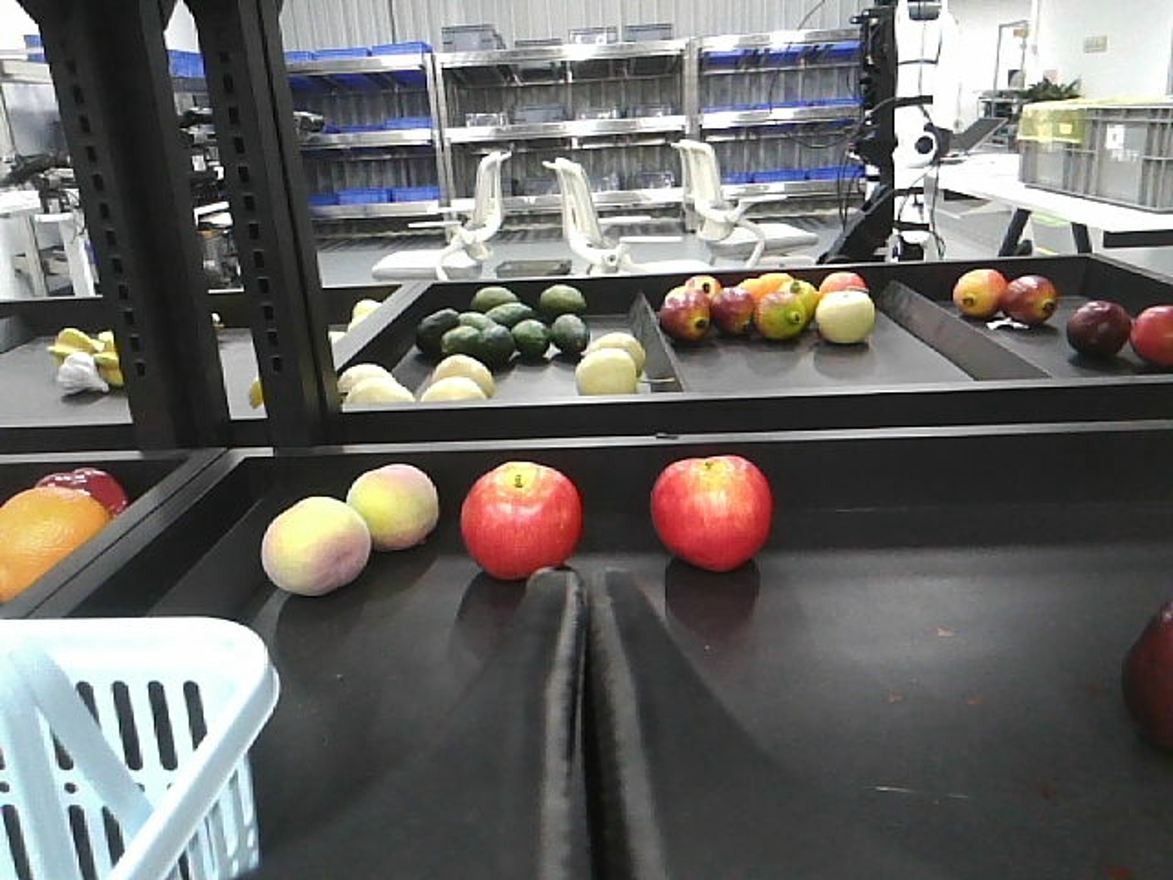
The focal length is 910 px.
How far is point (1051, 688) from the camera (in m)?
0.567
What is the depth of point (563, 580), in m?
0.111
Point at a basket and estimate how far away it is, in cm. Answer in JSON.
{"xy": [132, 719], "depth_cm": 41.4}
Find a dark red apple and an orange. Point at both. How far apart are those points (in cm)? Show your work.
Dark red apple: at (710, 503), depth ≈ 70.0 cm
Orange: at (46, 521), depth ≈ 71.8 cm
Offset in the image plane ≈ 51.7 cm
Depth offset = 71.8 - 70.0 = 1.8 cm
Distance = sqrt(offset in the image plane^2 + depth offset^2) = sqrt(51.7^2 + 1.8^2) = 51.7 cm
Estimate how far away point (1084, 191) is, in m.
2.235
